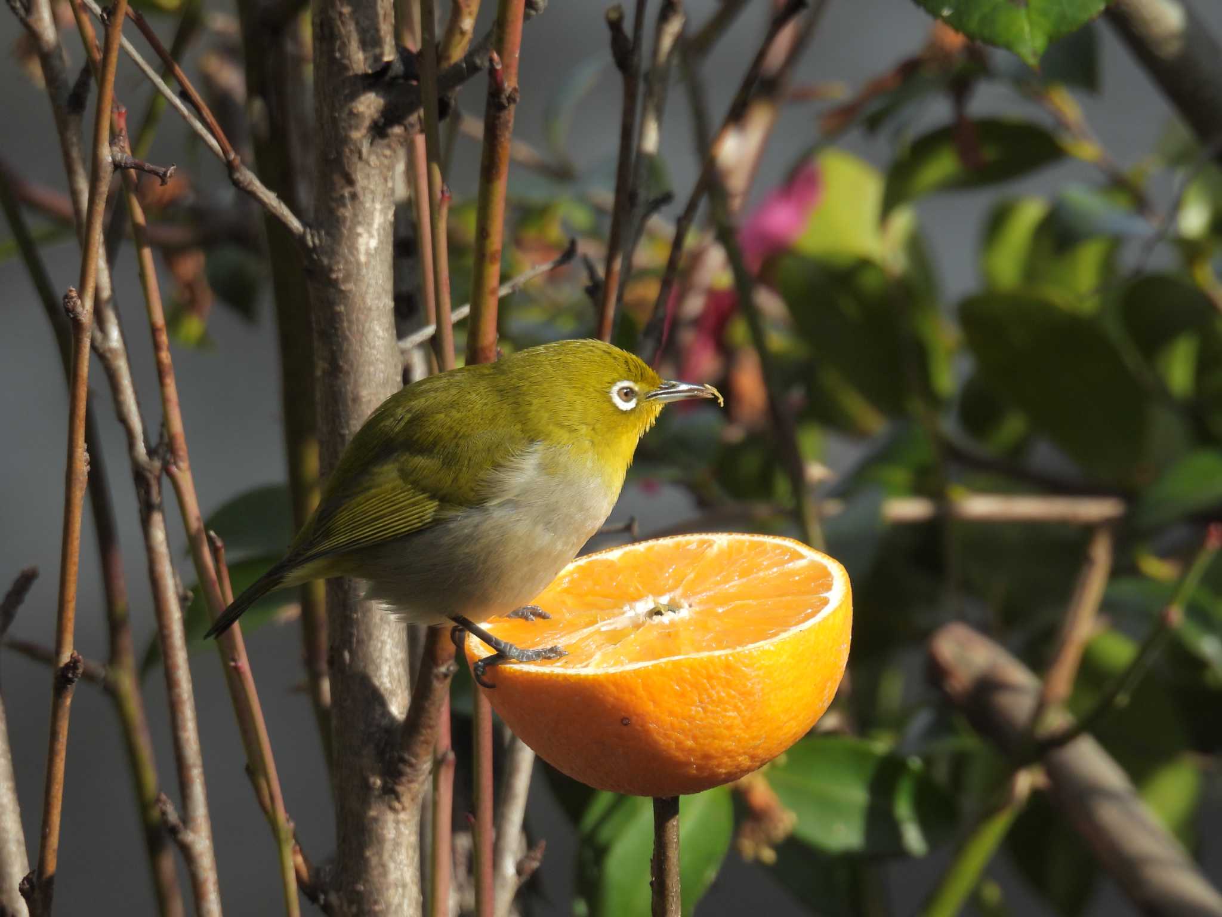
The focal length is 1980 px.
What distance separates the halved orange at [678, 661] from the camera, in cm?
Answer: 35.2 cm
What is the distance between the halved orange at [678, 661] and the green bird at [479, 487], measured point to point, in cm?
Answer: 6.4 cm
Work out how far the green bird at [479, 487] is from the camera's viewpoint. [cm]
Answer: 39.4 cm
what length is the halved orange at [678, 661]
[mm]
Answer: 66 mm
